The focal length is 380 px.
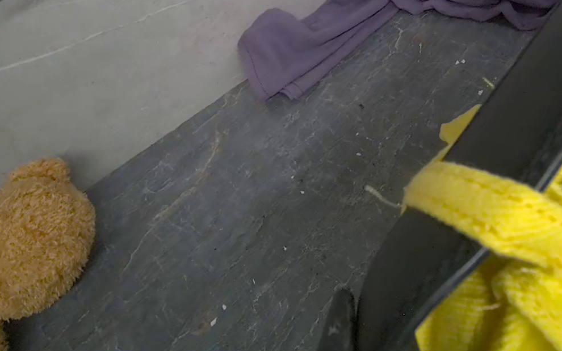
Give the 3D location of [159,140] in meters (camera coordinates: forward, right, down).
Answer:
(0.583, -0.162, -0.052)

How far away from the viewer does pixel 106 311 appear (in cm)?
47.5

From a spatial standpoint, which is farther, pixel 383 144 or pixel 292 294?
pixel 383 144

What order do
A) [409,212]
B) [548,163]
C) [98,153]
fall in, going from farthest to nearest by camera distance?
1. [98,153]
2. [409,212]
3. [548,163]

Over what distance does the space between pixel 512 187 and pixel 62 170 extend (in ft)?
1.74

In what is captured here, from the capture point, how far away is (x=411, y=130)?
404 millimetres

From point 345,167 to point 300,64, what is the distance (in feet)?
0.52

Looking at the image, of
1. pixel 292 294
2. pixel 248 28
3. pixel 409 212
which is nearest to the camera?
pixel 409 212

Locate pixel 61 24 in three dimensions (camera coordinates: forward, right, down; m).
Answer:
(0.466, -0.237, -0.162)

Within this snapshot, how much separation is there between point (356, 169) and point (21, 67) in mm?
385

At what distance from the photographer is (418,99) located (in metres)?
0.42

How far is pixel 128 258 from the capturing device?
19.56 inches

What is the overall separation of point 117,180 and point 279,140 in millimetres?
229

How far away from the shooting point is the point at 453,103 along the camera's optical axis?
394 millimetres

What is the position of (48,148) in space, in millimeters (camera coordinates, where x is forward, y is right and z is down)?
(555, -279, -39)

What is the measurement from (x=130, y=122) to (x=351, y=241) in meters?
0.35

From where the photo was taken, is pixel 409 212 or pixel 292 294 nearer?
pixel 409 212

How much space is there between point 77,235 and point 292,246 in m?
0.22

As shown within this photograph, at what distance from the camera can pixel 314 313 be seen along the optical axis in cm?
36.5

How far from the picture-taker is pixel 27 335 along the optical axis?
0.51 meters

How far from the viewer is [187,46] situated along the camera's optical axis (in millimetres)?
529

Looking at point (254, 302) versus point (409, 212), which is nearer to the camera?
point (409, 212)

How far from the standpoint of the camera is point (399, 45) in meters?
0.47
